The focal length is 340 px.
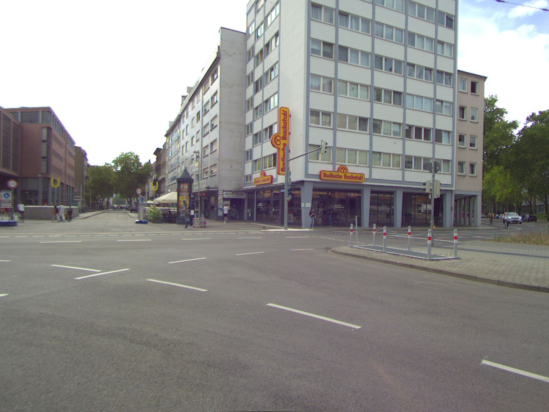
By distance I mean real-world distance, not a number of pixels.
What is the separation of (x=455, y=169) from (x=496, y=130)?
4028 cm

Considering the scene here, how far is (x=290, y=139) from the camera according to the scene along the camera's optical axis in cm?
2924

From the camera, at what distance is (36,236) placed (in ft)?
53.6

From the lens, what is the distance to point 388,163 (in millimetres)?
31602

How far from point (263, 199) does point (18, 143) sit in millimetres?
56318

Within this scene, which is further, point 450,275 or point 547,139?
point 547,139

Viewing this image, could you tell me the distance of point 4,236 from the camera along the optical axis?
1560cm

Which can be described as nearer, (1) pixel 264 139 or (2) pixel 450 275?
(2) pixel 450 275

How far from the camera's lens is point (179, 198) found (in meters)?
32.8

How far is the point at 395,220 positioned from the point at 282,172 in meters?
12.0

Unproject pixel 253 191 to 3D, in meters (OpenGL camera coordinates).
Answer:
(-2.43, 1.54, -38.08)

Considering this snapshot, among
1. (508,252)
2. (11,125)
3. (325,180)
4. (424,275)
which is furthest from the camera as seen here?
(11,125)

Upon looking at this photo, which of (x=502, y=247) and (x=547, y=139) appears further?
(x=547, y=139)

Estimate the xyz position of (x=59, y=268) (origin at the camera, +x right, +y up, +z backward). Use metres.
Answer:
(-4.94, -1.38, -7.64)

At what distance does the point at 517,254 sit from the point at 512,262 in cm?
311

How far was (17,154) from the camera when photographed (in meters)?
66.2

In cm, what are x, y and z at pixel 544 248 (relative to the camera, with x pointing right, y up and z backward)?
(1212, -182, -1548)

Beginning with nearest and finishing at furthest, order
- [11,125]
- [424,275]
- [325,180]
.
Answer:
1. [424,275]
2. [325,180]
3. [11,125]

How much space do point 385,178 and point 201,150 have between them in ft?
84.9

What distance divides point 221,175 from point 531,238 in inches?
1164

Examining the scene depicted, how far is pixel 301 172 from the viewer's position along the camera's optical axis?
90.5ft

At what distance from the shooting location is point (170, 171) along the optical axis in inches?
2965

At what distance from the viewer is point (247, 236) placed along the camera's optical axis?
739 inches
